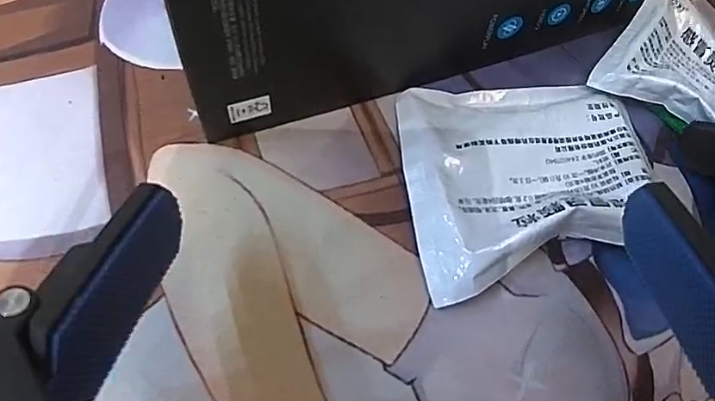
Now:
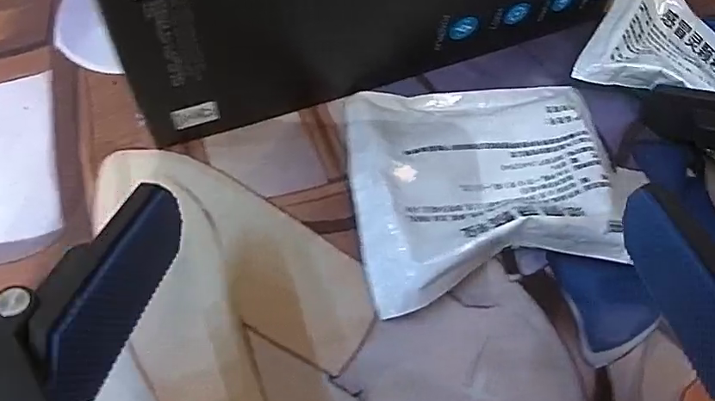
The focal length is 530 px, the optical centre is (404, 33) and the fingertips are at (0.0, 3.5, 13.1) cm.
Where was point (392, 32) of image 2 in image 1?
[440, 30]
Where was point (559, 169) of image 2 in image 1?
[602, 163]
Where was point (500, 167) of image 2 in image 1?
[546, 160]
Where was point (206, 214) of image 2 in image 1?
[259, 207]
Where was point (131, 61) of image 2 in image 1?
[189, 54]
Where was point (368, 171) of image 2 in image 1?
[421, 164]
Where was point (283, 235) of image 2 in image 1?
[337, 227]
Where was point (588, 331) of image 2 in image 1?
[630, 319]
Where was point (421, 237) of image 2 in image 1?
[473, 227]
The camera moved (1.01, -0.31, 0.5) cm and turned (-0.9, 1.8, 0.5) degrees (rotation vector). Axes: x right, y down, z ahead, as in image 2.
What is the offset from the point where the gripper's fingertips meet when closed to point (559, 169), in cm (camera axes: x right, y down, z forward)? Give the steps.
In image 1: (602, 163)
Lens distortion: too large to triangulate
Depth ≈ 14.7 cm
Right of the camera ≈ 4.5 cm
Down from the camera ≈ 4.0 cm
Offset = (right, down, depth) - fingertips = (4.5, 4.0, 14.7) - (0.0, 3.5, 13.1) = (4.5, 0.5, 1.6) cm
If I closed now, would that point be between the fingertips? maybe
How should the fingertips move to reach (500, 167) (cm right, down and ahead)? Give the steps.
In image 1: (546, 160)
Lens distortion: too large to triangulate
Depth ≈ 14.8 cm
Right of the camera ≈ 2.8 cm
Down from the camera ≈ 3.9 cm
Offset = (right, down, depth) - fingertips = (2.8, 3.9, 14.8) - (0.0, 3.5, 13.1) = (2.8, 0.4, 1.7) cm
If I closed now, would that point be between the fingertips? no
